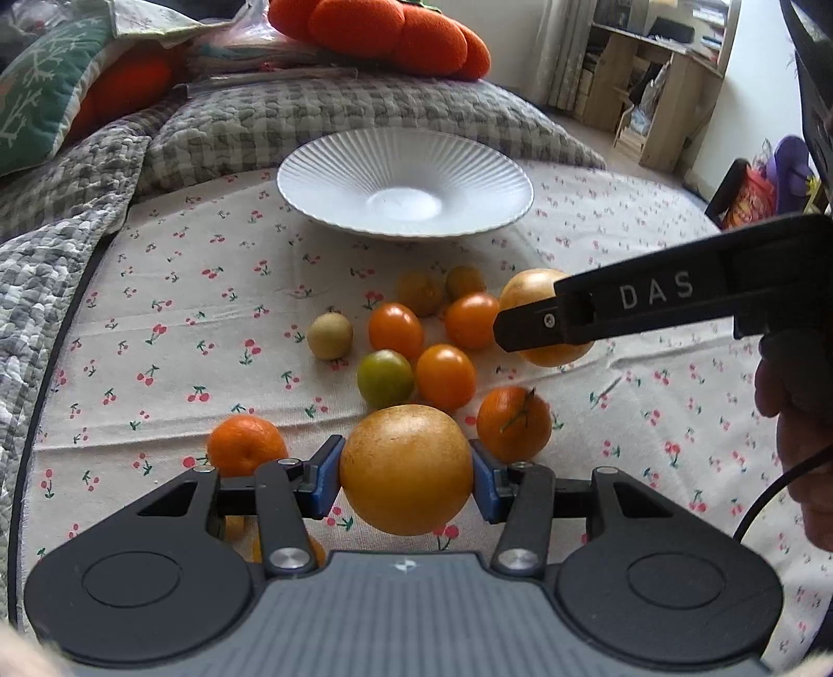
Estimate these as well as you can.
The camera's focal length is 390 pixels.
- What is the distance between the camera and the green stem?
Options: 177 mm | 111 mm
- 177 mm
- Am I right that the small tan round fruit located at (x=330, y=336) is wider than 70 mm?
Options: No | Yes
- No
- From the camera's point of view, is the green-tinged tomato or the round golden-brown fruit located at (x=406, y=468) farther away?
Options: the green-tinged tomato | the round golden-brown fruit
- the green-tinged tomato
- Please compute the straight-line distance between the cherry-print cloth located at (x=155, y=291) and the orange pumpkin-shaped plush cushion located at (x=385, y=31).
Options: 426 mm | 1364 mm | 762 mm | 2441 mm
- 426 mm
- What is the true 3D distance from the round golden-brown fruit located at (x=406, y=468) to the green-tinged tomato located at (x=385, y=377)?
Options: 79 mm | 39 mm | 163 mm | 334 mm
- 79 mm
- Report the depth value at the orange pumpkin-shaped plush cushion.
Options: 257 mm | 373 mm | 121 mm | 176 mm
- 373 mm
